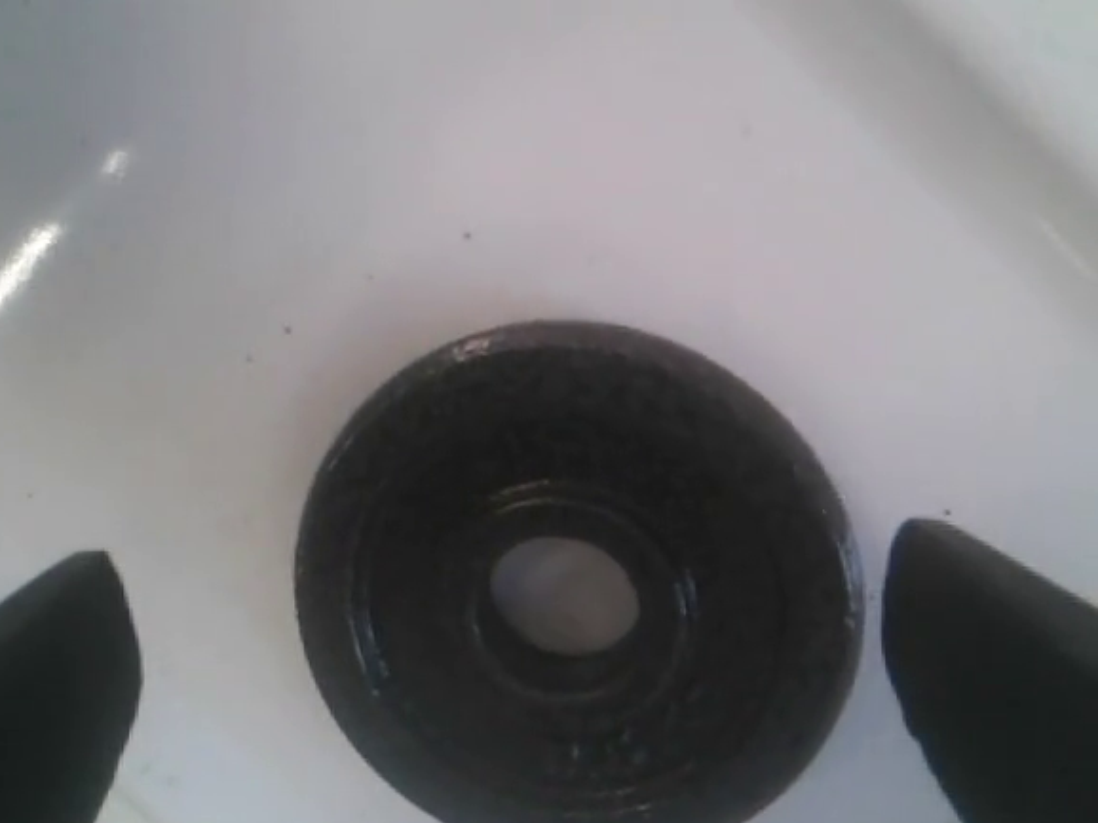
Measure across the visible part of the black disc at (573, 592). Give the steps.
Real size: about 8.8 cm
Opposite edges: (297, 592), (859, 592)
Size in the image = 859 - 297 = 562 px
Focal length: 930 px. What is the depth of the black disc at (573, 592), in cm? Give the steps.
Depth = focal length * real size / size in the image = 930 * 8.8 / 562 = 14.6 cm
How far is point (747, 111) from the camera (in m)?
0.142
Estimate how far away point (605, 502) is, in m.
0.144
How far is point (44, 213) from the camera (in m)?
0.163
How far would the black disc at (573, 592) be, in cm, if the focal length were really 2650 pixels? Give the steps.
Depth = focal length * real size / size in the image = 2650 * 8.8 / 562 = 41.5 cm
